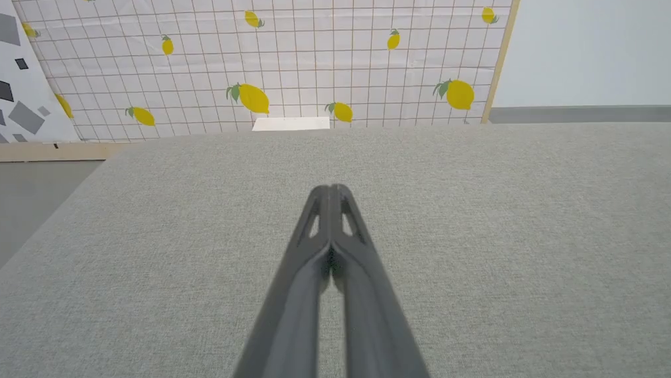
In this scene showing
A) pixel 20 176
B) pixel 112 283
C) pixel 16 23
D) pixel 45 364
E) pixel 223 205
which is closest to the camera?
pixel 45 364

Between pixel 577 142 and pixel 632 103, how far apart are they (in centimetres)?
100.4

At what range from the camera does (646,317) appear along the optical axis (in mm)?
218

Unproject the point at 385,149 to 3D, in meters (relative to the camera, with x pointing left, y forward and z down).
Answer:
(-0.056, 0.375, -0.045)

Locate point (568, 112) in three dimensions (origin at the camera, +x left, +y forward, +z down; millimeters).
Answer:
(-759, 1084, -251)

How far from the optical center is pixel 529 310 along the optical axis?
221 millimetres

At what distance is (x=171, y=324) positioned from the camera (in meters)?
0.213

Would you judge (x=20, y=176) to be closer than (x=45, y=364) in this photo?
No

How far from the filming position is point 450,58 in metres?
0.800

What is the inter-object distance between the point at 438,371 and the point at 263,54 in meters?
0.764

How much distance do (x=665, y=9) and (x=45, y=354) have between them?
145.5cm

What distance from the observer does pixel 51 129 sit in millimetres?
873

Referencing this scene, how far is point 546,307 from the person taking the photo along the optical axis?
0.222 metres

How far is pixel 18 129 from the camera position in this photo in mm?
868

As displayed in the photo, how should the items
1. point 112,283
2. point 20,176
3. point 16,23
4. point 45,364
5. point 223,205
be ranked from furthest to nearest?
point 20,176
point 16,23
point 223,205
point 112,283
point 45,364

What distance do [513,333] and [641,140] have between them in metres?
0.347

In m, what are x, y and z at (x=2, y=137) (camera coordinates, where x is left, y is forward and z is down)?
(0.993, 0.882, -0.151)

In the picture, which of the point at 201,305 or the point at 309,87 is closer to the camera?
the point at 201,305

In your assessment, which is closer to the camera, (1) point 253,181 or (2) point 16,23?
(1) point 253,181

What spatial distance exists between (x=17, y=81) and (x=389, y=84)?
0.981 meters

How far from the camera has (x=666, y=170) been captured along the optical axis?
34.8 centimetres

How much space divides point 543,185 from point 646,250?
0.090 m

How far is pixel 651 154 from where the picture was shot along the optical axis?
0.371 m
